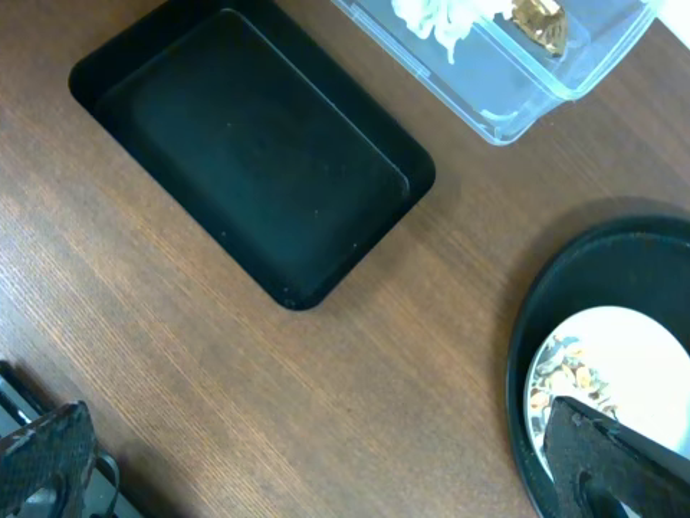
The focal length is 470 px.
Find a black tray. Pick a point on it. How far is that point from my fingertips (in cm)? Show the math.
Where the fingertips would meet: pixel (319, 425), depth ≈ 9.5 cm
Black tray: pixel (239, 114), depth ≈ 42.2 cm
Ahead = object depth - fingertip depth = 42.2 - 9.5 = 32.7 cm
Right of the fingertips ≈ -7.6 cm
Down from the fingertips ≈ -16.5 cm
Straight-line distance = √(ahead² + right² + down²) = √(32.7² + (-7.6)² + (-16.5)²) = 37.4 cm
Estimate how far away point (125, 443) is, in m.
0.35
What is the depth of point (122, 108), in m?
0.40
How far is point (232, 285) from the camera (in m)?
0.39
